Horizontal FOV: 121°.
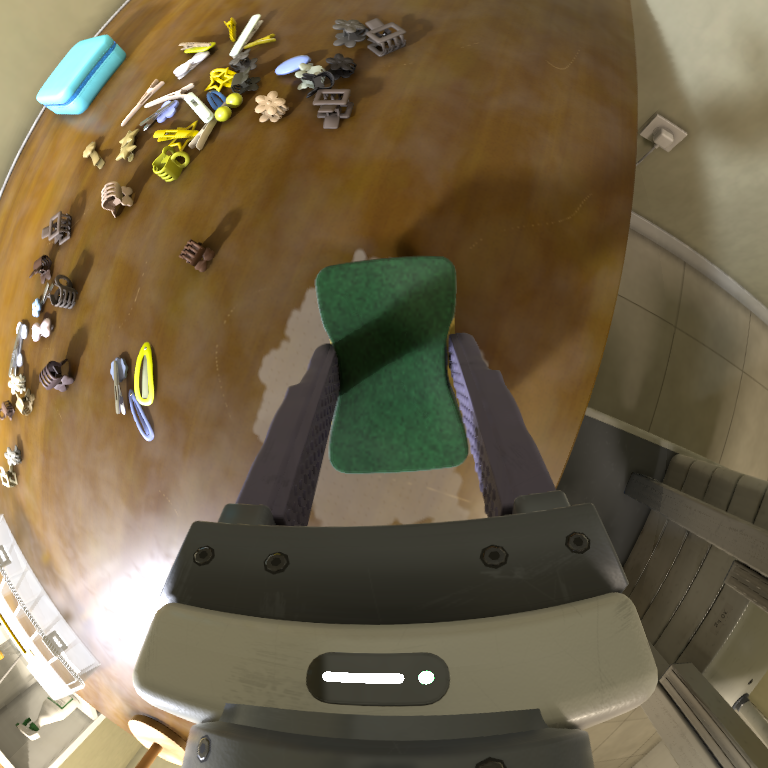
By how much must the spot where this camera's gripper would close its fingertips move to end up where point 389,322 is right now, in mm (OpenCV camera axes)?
(-3, -13, -11)

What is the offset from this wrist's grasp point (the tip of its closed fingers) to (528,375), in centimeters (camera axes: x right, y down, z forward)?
(8.1, 0.9, 3.8)

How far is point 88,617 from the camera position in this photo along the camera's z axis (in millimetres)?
242

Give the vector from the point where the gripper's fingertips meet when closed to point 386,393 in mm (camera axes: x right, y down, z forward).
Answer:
(-4, 18, -9)

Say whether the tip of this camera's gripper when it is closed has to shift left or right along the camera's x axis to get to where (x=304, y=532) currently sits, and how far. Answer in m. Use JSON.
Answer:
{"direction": "left", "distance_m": 0.020}

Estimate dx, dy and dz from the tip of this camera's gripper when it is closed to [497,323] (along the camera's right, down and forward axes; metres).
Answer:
(0.062, -0.022, 0.039)

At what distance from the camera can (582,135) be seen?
19.7 centimetres

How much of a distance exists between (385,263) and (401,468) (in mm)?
92

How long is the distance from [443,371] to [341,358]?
4.4cm

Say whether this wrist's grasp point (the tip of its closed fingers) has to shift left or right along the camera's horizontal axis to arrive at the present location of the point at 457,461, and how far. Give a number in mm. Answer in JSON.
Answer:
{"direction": "right", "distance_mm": 27}

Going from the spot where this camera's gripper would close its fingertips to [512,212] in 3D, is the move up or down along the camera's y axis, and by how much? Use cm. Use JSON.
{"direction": "up", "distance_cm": 9.5}

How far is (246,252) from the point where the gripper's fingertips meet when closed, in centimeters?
13.0

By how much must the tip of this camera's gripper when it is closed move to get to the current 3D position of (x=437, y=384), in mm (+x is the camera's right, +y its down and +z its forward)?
(18, 14, -13)

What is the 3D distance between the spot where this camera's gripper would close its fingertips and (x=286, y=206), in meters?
0.133

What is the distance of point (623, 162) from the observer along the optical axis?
195 mm

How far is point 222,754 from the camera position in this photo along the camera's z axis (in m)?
0.022

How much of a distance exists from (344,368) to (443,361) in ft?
0.139

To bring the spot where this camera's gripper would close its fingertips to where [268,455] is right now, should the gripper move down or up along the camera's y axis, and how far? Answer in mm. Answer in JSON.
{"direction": "down", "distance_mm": 34}

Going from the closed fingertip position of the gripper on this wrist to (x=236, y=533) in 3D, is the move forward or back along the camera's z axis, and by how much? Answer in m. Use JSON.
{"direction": "back", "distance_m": 0.105}

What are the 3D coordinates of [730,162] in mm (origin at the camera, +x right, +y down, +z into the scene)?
(759, -485, 427)
